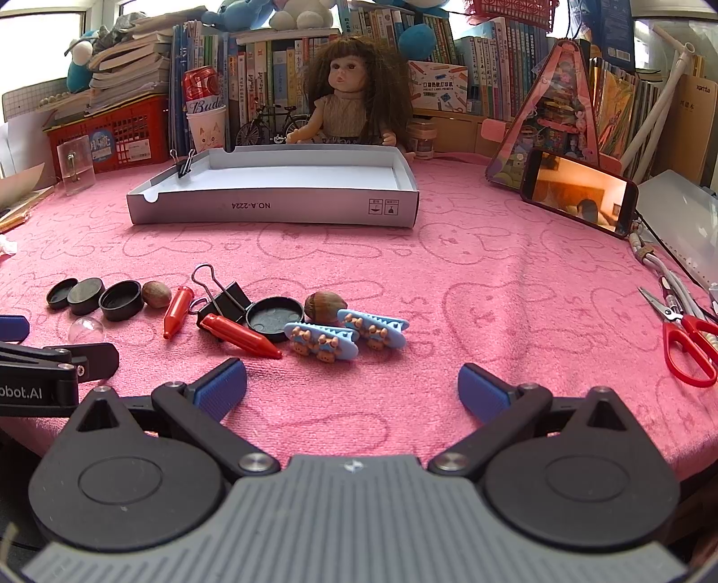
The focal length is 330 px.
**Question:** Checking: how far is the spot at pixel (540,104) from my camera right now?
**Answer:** I'd say 366 mm.

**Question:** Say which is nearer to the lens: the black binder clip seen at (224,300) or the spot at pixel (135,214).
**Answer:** Should be the black binder clip seen at (224,300).

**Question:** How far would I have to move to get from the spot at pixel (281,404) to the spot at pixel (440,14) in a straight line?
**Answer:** It's about 783 mm.

